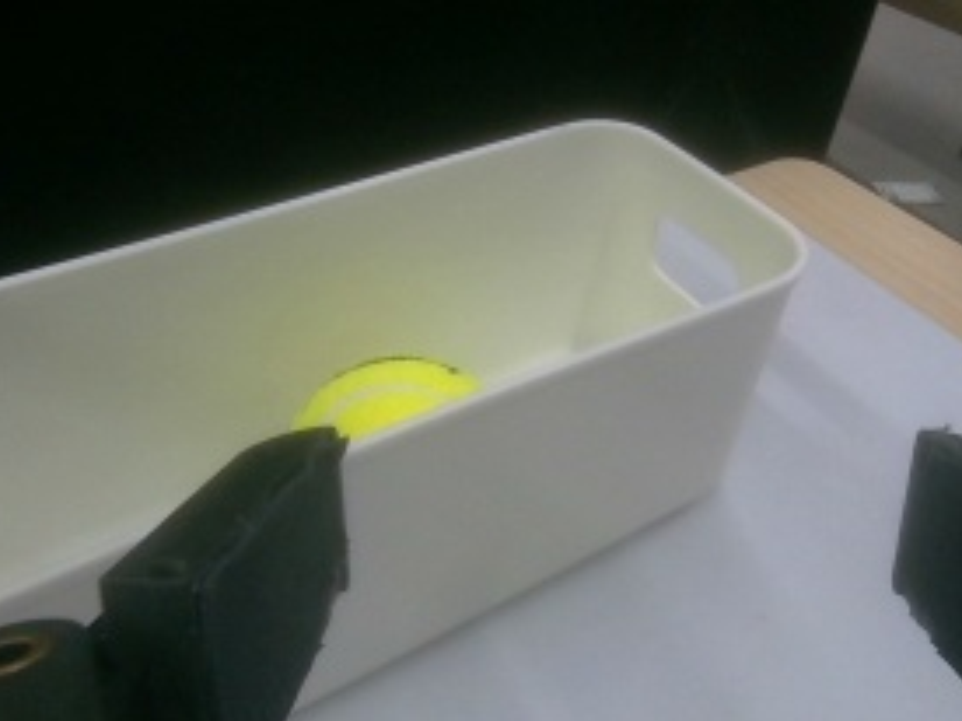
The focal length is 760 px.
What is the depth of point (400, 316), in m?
0.25
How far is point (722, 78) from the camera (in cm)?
133.2
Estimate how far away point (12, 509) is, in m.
0.21
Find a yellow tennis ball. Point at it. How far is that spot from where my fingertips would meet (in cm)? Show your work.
Where the fingertips would meet: at (614, 478), depth ≈ 11.2 cm
Yellow tennis ball: at (386, 397), depth ≈ 20.3 cm
Ahead = object depth − fingertip depth = 20.3 − 11.2 = 9.1 cm
Right of the fingertips ≈ -5.3 cm
Down from the fingertips ≈ -1.5 cm
Total distance = √(ahead² + right² + down²) = √(9.1² + (-5.3)² + (-1.5)²) = 10.6 cm
